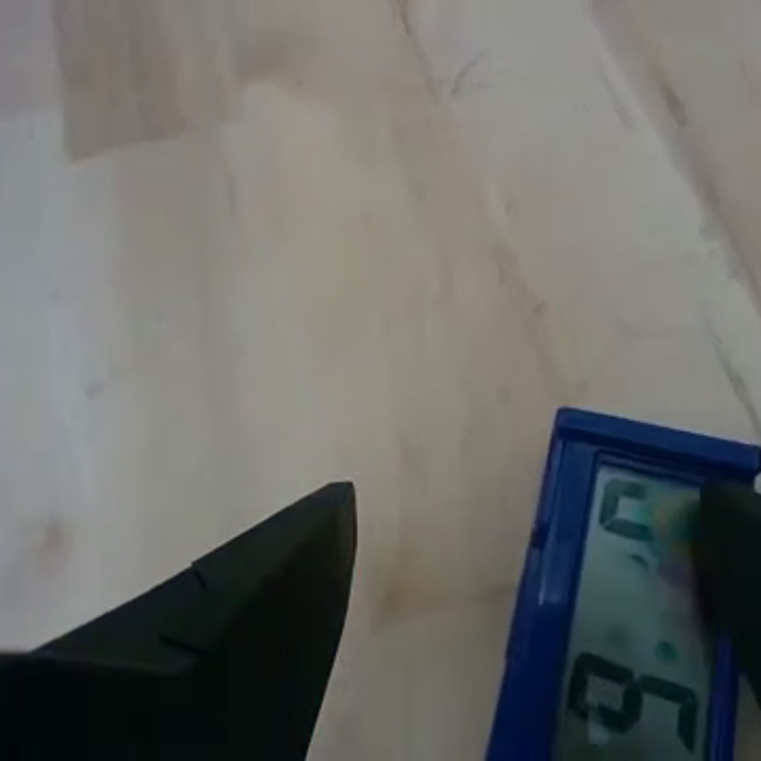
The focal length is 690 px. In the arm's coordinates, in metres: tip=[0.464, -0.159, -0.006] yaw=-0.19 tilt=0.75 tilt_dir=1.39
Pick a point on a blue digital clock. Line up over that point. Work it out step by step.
Blue digital clock: pixel (620, 673)
Going straight down, the gripper lands at: (532, 506)
Error right in the image ≈ 0.011 m
Error up in the image ≈ -0.024 m
Image right, in the arm's axes = (cos(yaw), sin(yaw)) = (cos(-0.19), sin(-0.19)) = (0.982, -0.189)
Image up, in the arm's axes = (-sin(yaw), cos(yaw)) = (0.189, 0.982)
Move = error right · image right + error up · image up = 0.011 · (0.982, -0.189) + (-0.024) · (0.189, 0.982) = (0.006, -0.026) m
New position = tip + move = (0.464, -0.159) + (0.006, -0.026) = (0.470, -0.185) m
Length of the move = √(0.006² + (-0.026)²) = 0.027 m
Lined up already (within 0.02 m)? 0.027 ≥ 0.02, so no
